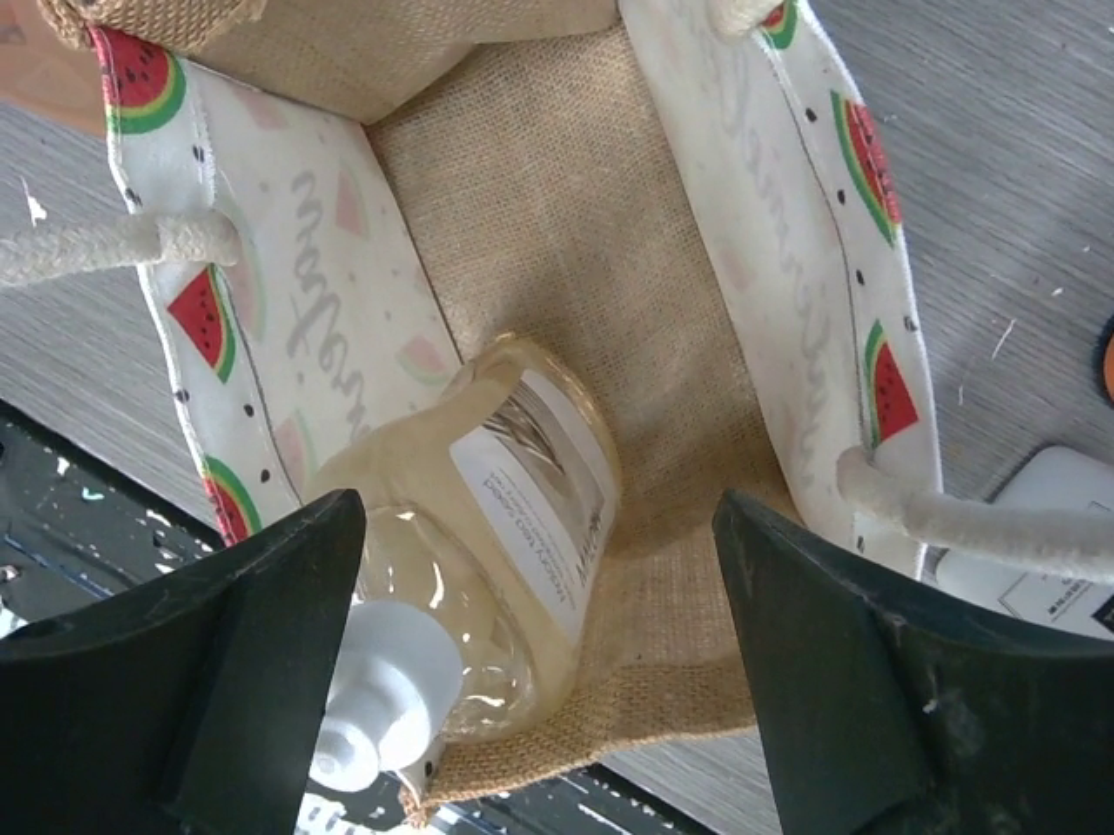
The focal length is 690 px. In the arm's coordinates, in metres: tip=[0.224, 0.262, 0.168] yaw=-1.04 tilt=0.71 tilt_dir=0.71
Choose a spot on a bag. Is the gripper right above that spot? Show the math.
Bag: pixel (505, 192)
Spot straight below the gripper: (582, 427)
Error right in the image ~ -0.038 m
Error up in the image ~ 0.090 m
Image right, in the arm's axes = (cos(yaw), sin(yaw)) = (cos(-1.04), sin(-1.04)) = (0.506, -0.862)
Image up, in the arm's axes = (-sin(yaw), cos(yaw)) = (0.862, 0.506)
Move = error right * image right + error up * image up = -0.038 * (0.506, -0.862) + 0.090 * (0.862, 0.506) = (0.058, 0.078) m
Goal = tip + move = (0.224, 0.262) + (0.058, 0.078) = (0.282, 0.340) m
Distance to move = sqrt(0.058**2 + 0.078**2) = 0.097 m
Lined up (within 0.02 m)? 0.097 >= 0.02, so no
